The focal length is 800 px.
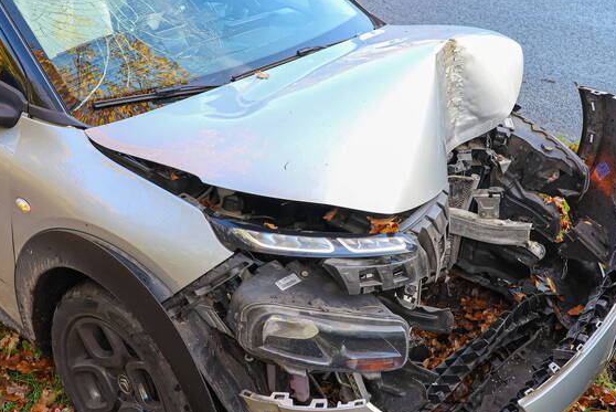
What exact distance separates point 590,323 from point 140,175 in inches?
62.6

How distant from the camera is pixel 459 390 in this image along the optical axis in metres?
3.05

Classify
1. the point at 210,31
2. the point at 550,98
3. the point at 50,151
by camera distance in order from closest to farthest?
the point at 50,151 < the point at 210,31 < the point at 550,98

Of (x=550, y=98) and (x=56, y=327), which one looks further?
(x=550, y=98)

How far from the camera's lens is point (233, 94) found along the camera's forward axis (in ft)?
9.26

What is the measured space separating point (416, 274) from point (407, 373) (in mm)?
395

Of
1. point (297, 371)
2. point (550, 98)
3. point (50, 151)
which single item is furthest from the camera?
point (550, 98)

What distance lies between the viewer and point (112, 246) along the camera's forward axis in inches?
100

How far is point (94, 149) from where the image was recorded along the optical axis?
103 inches

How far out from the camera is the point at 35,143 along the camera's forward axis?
274 cm

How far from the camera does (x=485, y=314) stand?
3.44 m

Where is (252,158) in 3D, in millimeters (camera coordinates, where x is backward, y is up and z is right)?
(-2433, 145, -167)

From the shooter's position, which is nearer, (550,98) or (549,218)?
(549,218)

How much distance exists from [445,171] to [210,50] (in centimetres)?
109

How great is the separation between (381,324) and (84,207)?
102 centimetres

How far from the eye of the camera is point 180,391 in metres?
2.54

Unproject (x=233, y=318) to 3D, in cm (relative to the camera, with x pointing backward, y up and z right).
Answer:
(-232, -32, -21)

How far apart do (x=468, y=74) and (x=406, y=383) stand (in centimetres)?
117

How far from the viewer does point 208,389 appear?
2.40 m

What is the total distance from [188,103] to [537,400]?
1.51m

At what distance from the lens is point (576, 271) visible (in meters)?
3.22

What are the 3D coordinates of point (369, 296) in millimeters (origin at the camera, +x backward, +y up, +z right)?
(-2407, -273, 187)

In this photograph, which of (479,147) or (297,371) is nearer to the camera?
(297,371)
